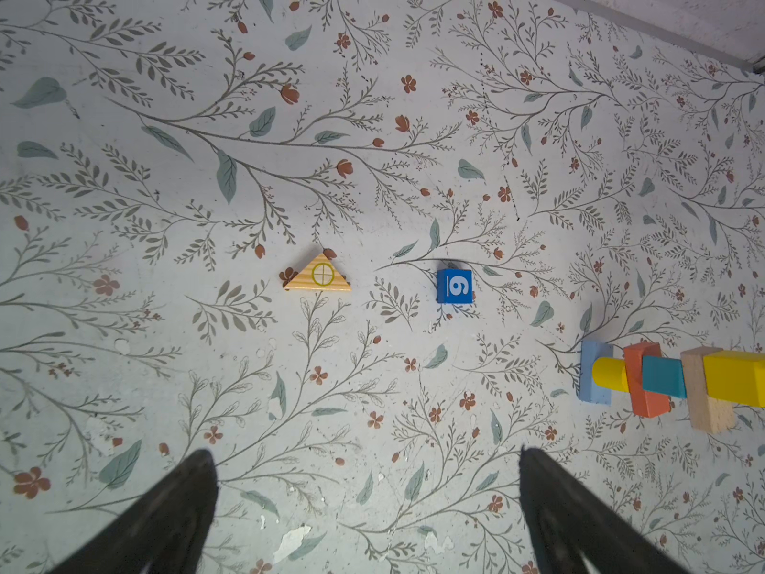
A gripper sweeps horizontally across the image from the right edge to the left edge. Which does it pass first, the blue cube at pixel x=453, y=280 or the wooden triangle at pixel x=320, y=278? Answer in JSON. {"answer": "the blue cube"}
Viewing this photo upside down, on which side of the wooden triangle at pixel x=320, y=278 does the blue cube at pixel x=453, y=280 appear: right or left? Answer in JSON. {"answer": "left"}
